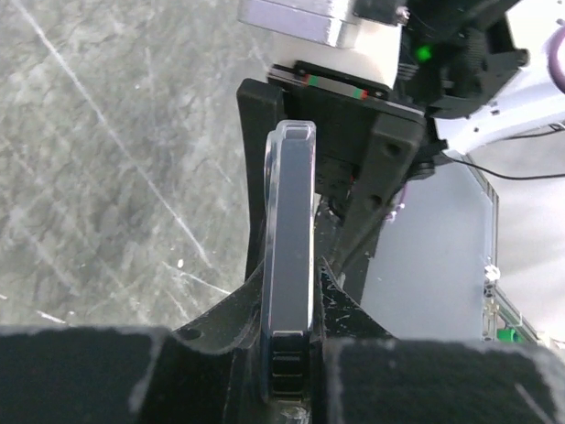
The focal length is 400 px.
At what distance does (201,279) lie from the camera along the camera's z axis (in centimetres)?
38.4

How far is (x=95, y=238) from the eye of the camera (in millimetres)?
331

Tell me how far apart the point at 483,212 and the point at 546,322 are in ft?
3.98

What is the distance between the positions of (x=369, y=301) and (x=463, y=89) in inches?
13.86

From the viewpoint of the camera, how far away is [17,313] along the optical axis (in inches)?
11.30

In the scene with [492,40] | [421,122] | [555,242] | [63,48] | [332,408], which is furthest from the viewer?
[555,242]

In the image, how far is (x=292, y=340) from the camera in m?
0.07

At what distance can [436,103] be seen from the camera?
267 mm

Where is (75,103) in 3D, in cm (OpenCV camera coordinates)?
(-17.2, -9.1, 34.4)

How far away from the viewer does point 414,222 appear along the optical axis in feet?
2.22

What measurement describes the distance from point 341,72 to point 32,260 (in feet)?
0.85

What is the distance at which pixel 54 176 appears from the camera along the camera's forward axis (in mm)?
321

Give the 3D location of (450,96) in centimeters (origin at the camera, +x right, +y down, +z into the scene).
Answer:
(11.5, -7.9, 26.2)

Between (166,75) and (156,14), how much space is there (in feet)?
0.22

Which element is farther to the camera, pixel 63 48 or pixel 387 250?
pixel 387 250

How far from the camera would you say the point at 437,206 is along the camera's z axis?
2.473 feet

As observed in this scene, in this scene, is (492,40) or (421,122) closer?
(421,122)

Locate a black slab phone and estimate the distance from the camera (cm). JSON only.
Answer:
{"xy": [287, 222], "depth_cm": 9.2}
